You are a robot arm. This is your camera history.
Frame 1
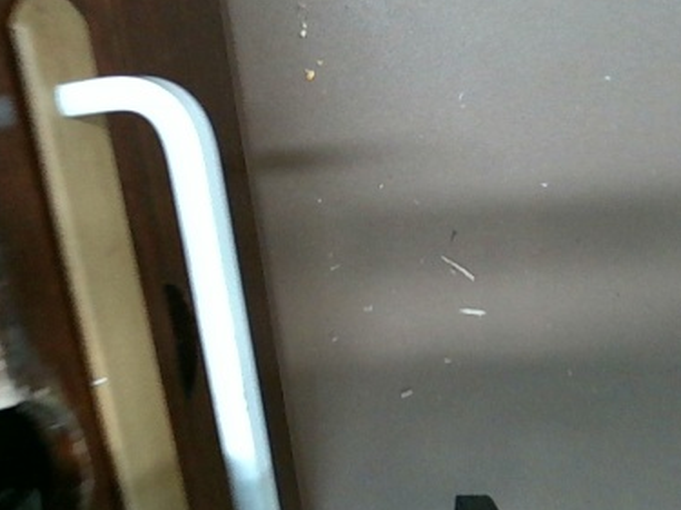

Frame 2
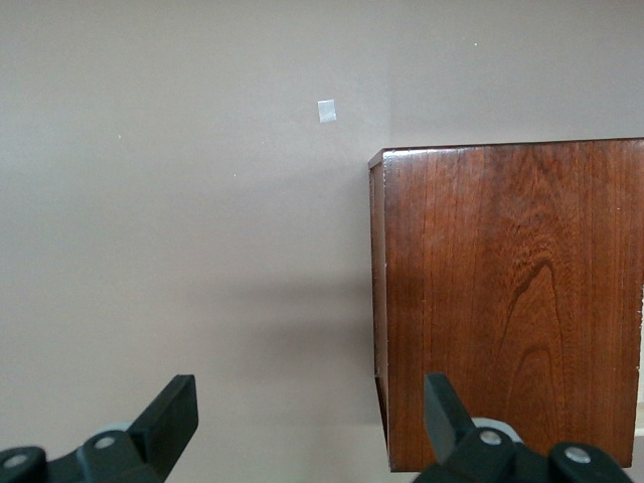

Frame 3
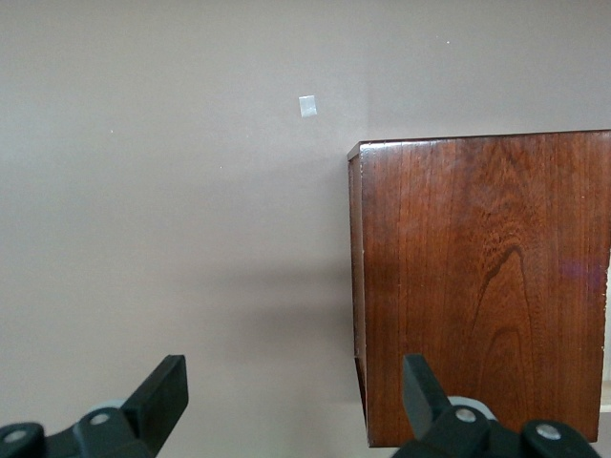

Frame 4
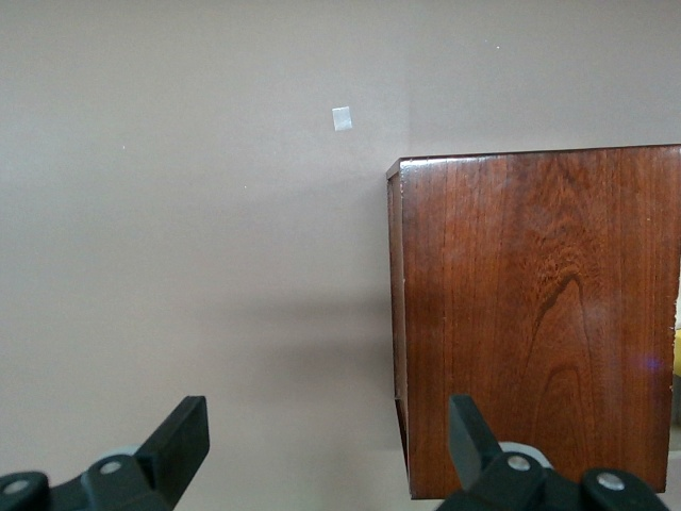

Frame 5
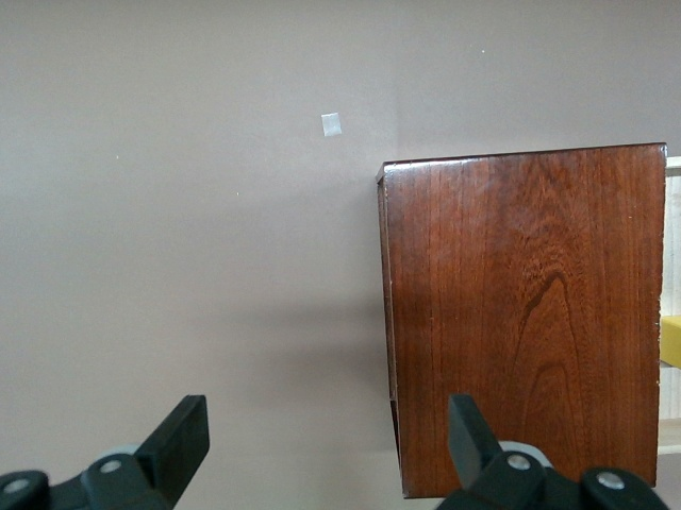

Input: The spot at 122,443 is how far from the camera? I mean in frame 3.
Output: about 97 mm
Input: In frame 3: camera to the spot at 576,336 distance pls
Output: about 395 mm
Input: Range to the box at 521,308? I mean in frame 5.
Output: about 393 mm
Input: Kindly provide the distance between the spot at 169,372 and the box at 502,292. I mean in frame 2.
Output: about 523 mm
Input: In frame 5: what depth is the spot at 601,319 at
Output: about 392 mm
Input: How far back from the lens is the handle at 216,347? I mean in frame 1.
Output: about 168 mm
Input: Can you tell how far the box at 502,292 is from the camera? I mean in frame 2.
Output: about 386 mm
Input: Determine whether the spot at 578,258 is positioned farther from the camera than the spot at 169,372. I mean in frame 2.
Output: no
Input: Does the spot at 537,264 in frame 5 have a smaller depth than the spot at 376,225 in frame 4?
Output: yes
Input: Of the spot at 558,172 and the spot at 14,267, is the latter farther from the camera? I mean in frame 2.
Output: yes
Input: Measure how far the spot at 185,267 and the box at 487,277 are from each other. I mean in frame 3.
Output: about 452 mm
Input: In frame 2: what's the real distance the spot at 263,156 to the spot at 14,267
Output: about 439 mm
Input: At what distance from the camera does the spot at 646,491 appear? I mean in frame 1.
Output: about 325 mm
